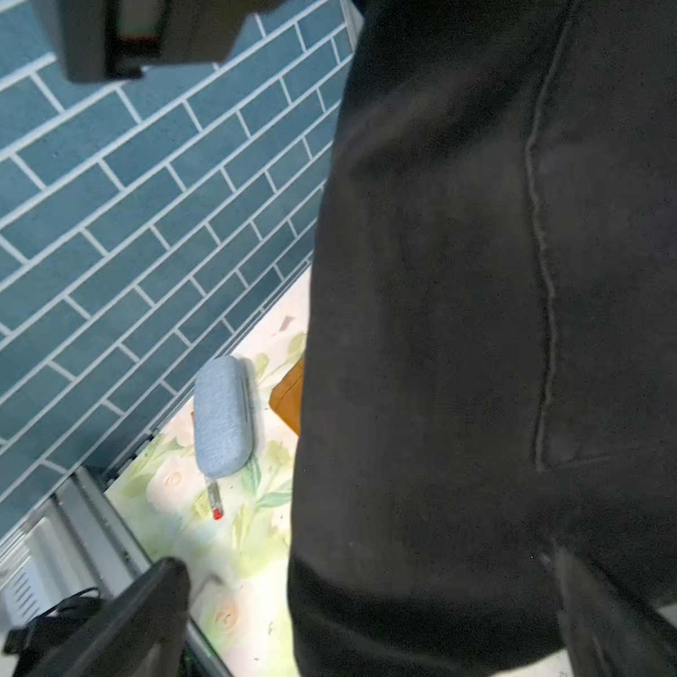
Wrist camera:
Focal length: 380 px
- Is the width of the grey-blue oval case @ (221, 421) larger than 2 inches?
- Yes.
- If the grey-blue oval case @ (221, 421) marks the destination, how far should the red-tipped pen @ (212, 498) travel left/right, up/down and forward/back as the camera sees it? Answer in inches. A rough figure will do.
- Right: 0 inches, up: 3 inches, forward: 1 inch.
